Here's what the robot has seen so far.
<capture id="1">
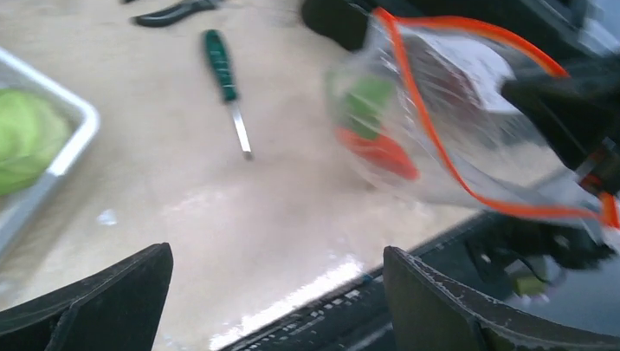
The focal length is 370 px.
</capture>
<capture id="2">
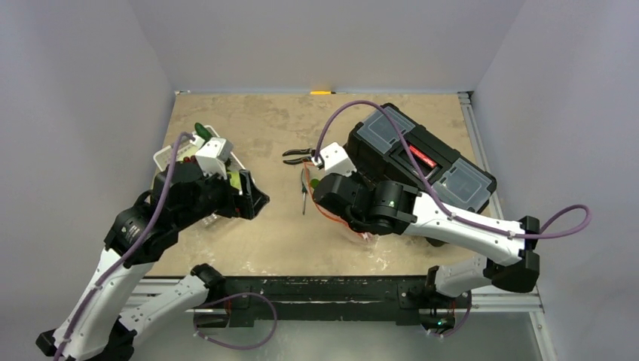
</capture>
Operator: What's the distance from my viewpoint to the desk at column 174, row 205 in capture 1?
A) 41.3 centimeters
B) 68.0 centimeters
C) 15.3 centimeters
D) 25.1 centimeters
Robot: A) 41.3 centimeters
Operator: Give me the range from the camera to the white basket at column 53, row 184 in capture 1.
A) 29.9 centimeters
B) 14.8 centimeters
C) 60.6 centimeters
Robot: A) 29.9 centimeters
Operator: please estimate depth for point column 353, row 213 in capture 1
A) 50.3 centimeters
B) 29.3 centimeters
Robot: A) 50.3 centimeters
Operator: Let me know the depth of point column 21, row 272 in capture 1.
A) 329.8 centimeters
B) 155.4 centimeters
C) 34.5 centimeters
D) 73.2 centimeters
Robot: C) 34.5 centimeters
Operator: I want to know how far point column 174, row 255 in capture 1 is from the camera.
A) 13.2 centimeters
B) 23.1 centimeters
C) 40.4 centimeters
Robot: C) 40.4 centimeters
